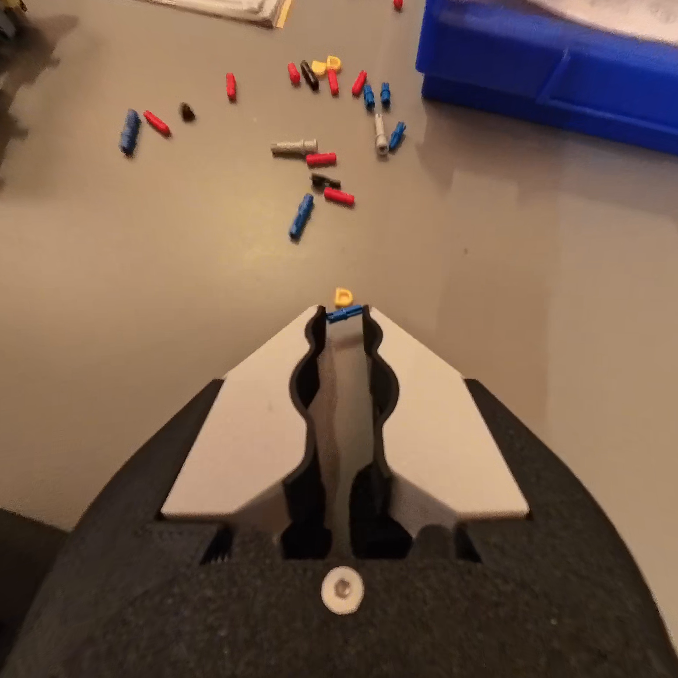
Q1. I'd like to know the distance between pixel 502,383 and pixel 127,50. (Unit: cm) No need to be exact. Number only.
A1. 27

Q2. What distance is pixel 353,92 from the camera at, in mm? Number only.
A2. 202

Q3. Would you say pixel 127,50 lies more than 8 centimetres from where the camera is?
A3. Yep.

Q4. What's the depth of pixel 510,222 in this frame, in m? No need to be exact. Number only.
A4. 0.19

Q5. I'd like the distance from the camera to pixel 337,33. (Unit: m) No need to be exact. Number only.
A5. 0.22

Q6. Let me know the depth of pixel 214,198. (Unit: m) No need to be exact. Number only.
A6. 0.18

